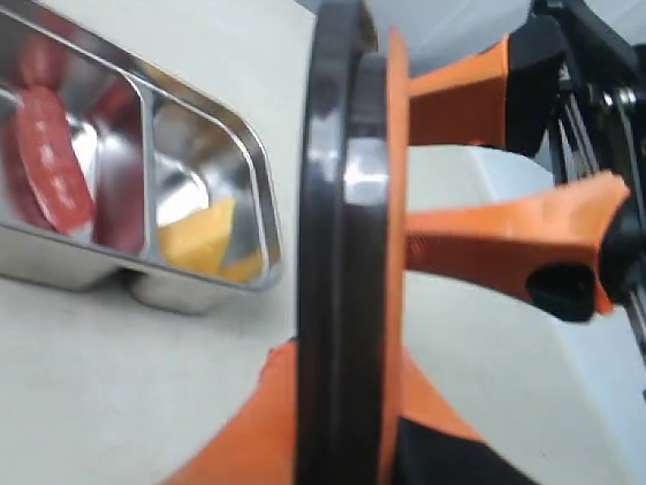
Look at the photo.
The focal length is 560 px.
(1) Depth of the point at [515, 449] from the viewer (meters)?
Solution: 0.620m
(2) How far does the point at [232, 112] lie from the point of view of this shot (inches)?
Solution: 16.5in
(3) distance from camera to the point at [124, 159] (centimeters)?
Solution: 37.2cm
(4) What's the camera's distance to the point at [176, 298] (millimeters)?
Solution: 354mm
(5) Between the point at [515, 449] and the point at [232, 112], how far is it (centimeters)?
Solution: 46.8cm
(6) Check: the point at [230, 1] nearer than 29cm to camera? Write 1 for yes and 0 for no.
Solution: 0
